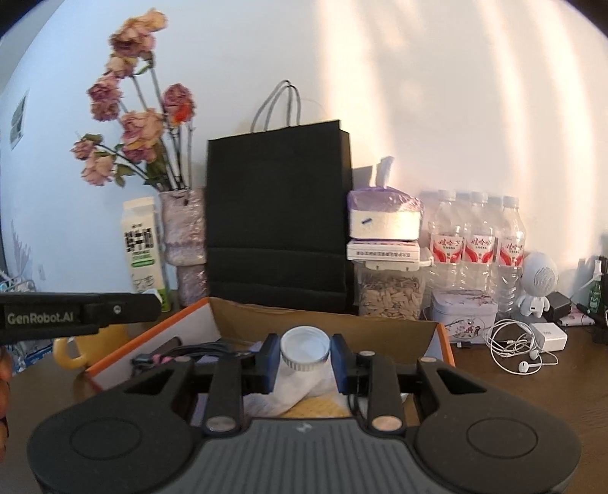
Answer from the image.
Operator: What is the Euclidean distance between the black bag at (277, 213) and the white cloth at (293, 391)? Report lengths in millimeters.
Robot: 302 millimeters
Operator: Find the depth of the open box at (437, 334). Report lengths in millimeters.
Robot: 293 millimeters
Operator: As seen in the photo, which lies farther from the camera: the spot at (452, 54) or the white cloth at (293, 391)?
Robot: the spot at (452, 54)
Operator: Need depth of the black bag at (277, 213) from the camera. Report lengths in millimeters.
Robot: 441 millimeters
